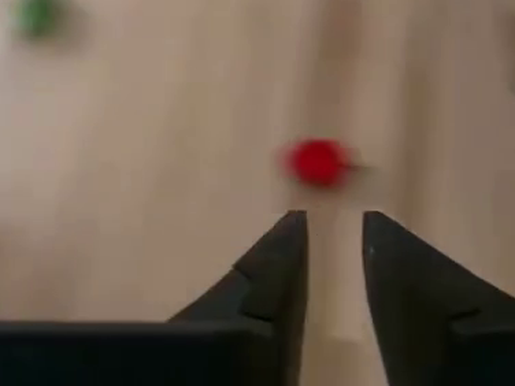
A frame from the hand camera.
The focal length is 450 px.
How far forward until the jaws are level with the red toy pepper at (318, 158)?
Something like 0.148 m.
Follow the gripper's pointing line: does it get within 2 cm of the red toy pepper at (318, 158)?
No
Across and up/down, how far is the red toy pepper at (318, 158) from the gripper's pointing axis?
Move the gripper 0.001 m to the right and 0.034 m down.
